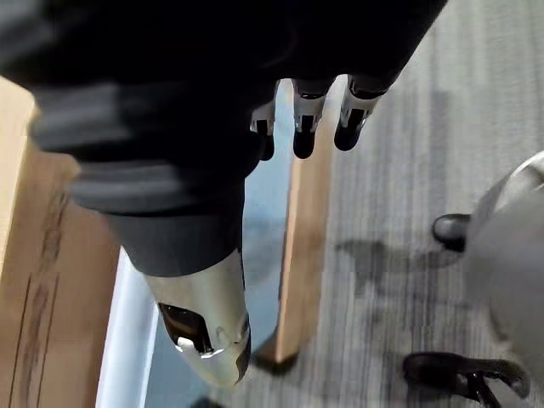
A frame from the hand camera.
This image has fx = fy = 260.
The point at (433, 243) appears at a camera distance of 0.524 metres.
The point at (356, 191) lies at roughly 0.601 metres from the camera.
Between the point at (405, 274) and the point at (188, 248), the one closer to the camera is the point at (188, 248).
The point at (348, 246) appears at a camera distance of 0.595 metres.
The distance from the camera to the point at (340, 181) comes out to 0.620 metres.
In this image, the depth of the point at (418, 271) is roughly 0.529 metres.
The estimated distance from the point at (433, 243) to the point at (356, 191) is 0.187 metres.
